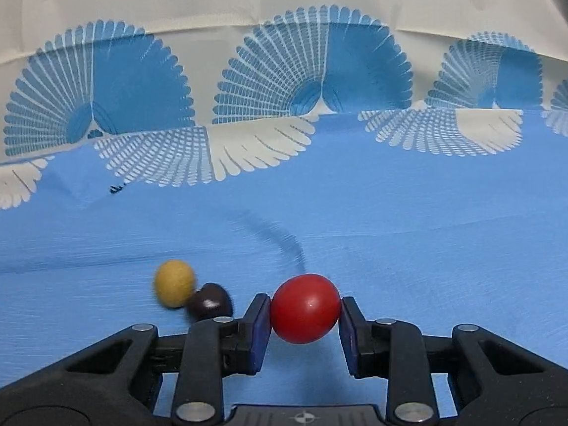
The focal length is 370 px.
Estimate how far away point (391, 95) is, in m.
0.482
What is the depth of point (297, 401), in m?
0.160
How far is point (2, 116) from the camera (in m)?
0.359
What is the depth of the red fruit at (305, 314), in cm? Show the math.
Physical span ≈ 2.6 cm
Opposite edges: (305, 274), (305, 343)
Span in the image = 343 - 274 = 69 px
Distance = focal length * physical span / span in the image = 370 * 2.6 / 69 = 13.9 cm
